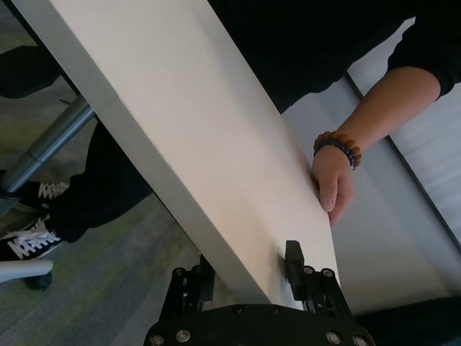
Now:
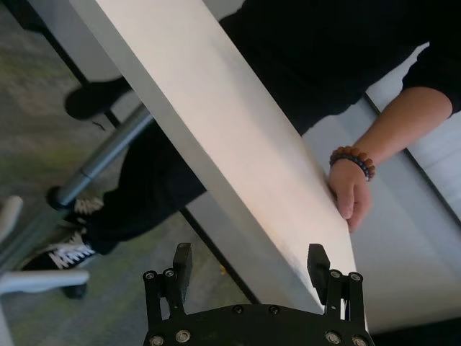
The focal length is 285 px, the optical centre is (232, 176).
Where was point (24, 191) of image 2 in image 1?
out of view
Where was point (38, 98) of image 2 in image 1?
out of view
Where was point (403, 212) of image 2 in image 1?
[382, 198]
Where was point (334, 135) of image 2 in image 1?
[316, 120]
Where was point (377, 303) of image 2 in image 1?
[354, 287]
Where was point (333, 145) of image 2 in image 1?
[315, 130]
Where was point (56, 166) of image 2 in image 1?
[16, 146]
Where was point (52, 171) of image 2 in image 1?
[11, 152]
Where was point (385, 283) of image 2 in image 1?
[362, 268]
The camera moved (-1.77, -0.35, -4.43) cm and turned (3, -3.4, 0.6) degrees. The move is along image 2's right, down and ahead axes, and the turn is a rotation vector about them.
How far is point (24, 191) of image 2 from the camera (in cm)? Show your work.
Match in image 1: out of view, so can't triangulate
Depth ≈ 83.6 cm
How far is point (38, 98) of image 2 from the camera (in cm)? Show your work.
Match in image 1: out of view, so can't triangulate
Depth ≈ 102.9 cm
